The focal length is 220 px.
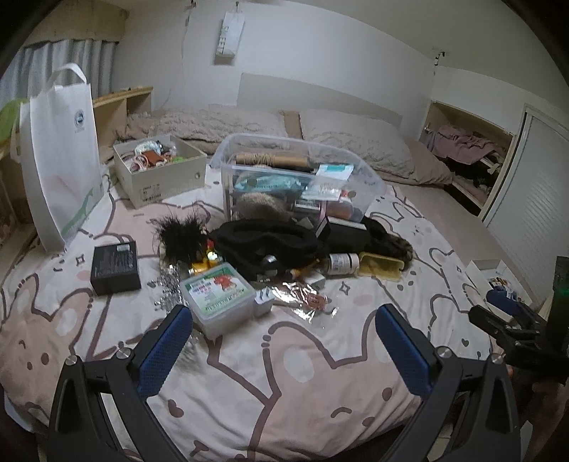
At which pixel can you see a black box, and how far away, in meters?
(115, 267), 0.317 meters

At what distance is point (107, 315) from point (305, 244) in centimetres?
39.6

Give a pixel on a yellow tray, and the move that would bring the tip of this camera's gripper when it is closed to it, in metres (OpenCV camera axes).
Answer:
(380, 270), offset (0.248, 0.033, 0.378)

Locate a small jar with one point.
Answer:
(341, 263)

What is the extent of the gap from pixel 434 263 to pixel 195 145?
1032mm

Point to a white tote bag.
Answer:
(60, 156)

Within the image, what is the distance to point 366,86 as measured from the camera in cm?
110.6

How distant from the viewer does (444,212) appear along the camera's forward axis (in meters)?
0.895

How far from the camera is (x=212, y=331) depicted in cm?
30.0

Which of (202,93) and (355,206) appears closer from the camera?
(355,206)

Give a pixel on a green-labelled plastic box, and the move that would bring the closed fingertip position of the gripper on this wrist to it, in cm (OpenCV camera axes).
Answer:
(217, 295), offset (-9.8, 4.4, 18.3)

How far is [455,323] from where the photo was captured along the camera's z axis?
15.47 inches

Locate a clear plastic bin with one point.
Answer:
(369, 178)

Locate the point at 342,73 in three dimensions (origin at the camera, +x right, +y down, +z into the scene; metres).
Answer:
(0.386, -1.087, 1.040)

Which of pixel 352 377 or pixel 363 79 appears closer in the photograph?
pixel 352 377

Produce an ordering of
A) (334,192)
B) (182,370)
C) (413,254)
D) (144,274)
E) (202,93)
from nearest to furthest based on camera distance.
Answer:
(182,370) → (144,274) → (334,192) → (413,254) → (202,93)

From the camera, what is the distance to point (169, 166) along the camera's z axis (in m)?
0.547

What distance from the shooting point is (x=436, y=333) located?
14.59 inches

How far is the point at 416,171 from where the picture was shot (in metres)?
1.080

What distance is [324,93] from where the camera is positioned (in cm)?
112.7

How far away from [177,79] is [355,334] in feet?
4.944

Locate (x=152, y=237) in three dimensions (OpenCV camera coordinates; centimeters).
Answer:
(-31.8, -1.5, 46.8)

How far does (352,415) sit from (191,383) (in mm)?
242
